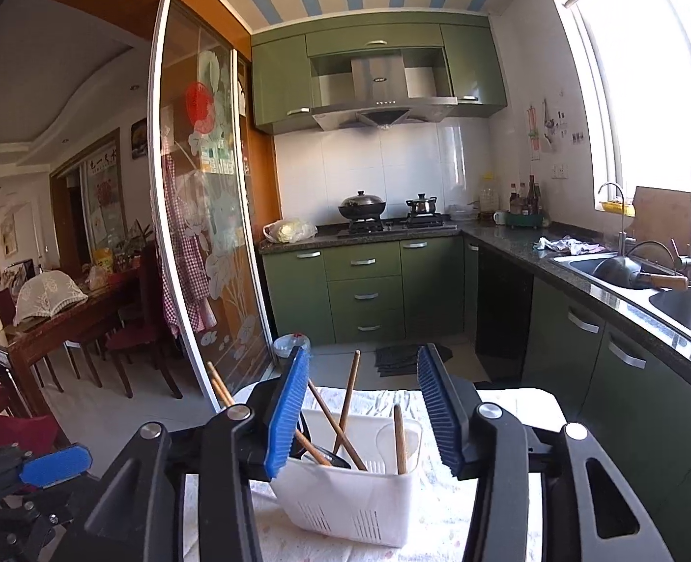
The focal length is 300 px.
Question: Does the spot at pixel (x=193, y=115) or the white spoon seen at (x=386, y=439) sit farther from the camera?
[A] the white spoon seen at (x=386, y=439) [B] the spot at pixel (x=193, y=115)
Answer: [B]

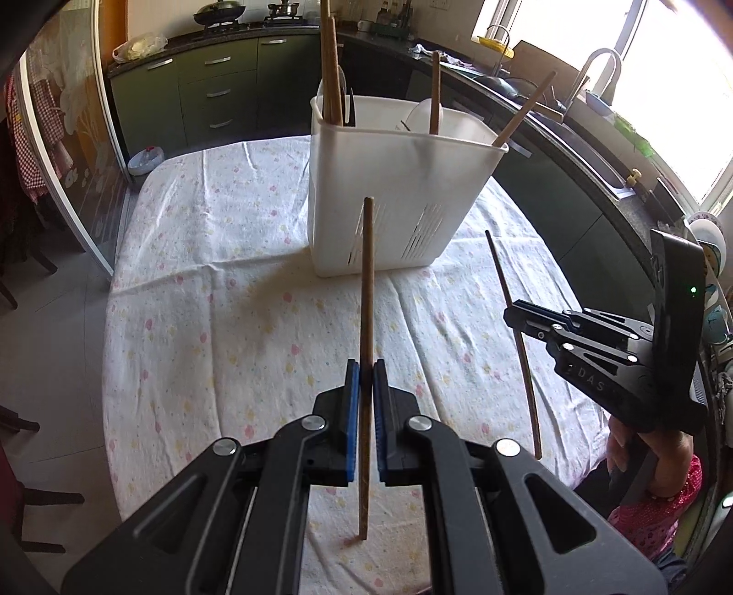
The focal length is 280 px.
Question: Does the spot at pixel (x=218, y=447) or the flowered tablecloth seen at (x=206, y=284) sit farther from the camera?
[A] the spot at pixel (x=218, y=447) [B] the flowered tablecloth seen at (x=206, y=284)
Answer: [B]

